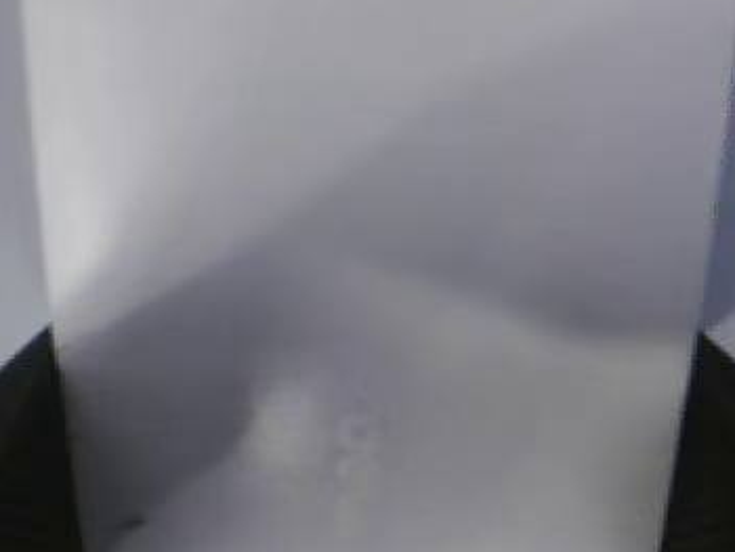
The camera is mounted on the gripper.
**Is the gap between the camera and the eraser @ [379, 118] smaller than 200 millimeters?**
Yes

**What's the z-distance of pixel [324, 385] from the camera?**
About 105 millimeters

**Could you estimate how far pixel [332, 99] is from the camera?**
About 92 millimeters

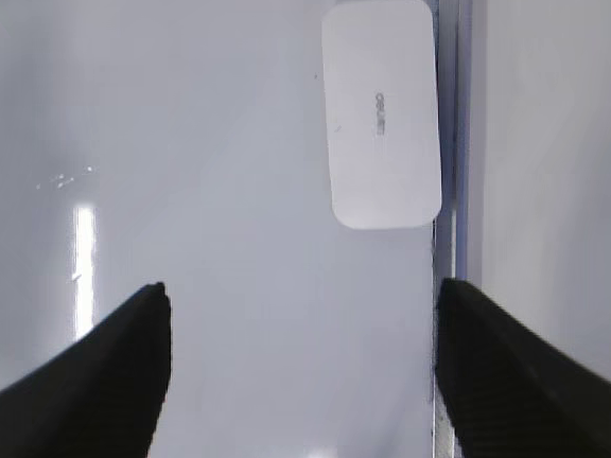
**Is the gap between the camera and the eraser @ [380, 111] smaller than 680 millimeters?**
Yes

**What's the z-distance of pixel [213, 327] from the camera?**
About 346 millimeters

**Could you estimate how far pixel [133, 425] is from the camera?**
About 99 millimeters

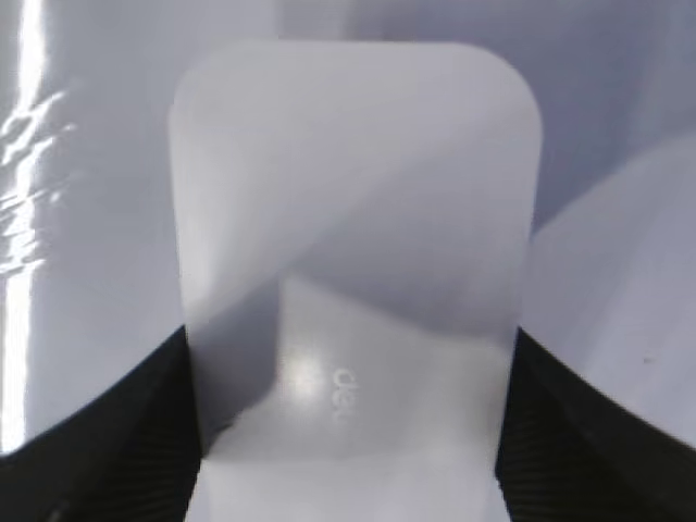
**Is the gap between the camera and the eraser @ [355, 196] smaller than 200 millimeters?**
Yes

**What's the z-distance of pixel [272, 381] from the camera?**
About 105 millimeters

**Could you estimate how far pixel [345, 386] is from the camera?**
About 106 millimeters

